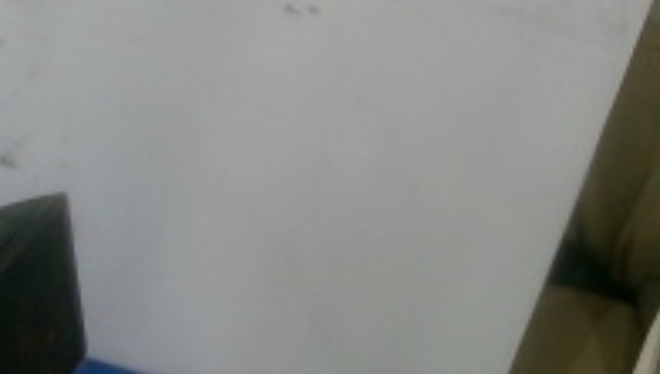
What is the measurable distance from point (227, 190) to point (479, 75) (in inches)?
5.15

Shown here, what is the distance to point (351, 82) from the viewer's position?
33.8cm

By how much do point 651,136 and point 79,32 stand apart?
1.242ft

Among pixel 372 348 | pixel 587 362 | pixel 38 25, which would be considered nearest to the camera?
pixel 38 25

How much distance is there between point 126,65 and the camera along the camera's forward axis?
321 millimetres

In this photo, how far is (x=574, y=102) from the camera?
0.36m

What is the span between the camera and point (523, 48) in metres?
0.35

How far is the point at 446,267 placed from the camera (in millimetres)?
355

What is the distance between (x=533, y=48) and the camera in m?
0.35

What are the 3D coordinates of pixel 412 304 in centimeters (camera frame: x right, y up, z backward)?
(4.0, -5.7, -35.4)

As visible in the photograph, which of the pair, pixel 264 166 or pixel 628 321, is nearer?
pixel 264 166

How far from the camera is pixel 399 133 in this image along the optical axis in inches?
13.56

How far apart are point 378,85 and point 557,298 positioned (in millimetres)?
280

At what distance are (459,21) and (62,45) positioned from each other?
180 millimetres

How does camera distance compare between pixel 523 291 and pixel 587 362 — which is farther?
pixel 587 362

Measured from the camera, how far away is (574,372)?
50.8cm

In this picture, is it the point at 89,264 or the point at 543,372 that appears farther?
the point at 543,372

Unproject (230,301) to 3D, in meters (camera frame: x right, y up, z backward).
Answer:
(-0.046, -0.053, -0.339)

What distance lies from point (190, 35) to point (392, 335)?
0.555 ft

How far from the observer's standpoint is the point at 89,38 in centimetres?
31.7

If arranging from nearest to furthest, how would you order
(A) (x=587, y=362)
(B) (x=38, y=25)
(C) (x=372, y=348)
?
(B) (x=38, y=25), (C) (x=372, y=348), (A) (x=587, y=362)

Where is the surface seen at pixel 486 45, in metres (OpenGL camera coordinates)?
(0.074, 0.067, -0.347)

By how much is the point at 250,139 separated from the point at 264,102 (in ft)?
0.06
